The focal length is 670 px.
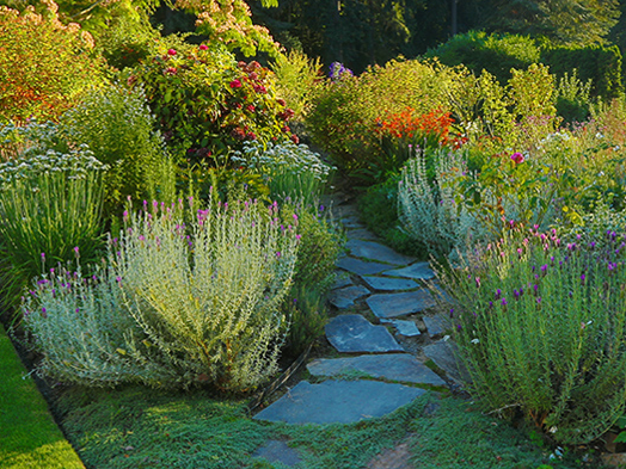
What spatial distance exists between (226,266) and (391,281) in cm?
167

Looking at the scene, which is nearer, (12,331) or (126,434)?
(126,434)

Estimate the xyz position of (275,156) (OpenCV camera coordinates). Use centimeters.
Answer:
(-27, -61, 523)

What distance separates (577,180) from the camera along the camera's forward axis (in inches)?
170

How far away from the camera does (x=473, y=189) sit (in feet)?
16.4

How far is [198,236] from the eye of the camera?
10.7ft

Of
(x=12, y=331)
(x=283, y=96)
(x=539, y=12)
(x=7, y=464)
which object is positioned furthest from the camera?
(x=539, y=12)

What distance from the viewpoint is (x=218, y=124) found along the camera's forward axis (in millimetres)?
5637

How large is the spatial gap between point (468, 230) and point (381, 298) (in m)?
0.78

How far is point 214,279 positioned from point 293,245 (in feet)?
2.18

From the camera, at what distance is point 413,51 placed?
27.2 m

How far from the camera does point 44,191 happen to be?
4.23 metres

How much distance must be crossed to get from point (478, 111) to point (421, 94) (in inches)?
51.3

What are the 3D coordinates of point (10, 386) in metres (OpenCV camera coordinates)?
(-1.32, 0.66, 3.19)

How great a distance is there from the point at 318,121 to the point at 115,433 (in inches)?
218

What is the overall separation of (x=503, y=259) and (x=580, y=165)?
201 centimetres

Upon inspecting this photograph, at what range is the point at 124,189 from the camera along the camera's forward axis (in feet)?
16.1

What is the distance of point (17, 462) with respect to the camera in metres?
2.61

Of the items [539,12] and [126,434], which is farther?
[539,12]

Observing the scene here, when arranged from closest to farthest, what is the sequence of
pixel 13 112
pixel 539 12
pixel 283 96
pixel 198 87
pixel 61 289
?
pixel 61 289, pixel 198 87, pixel 13 112, pixel 283 96, pixel 539 12

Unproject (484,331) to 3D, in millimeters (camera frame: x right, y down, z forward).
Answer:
(773, 427, 2989)

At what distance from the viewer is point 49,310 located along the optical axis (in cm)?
307

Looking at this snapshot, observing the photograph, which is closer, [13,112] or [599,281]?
[599,281]
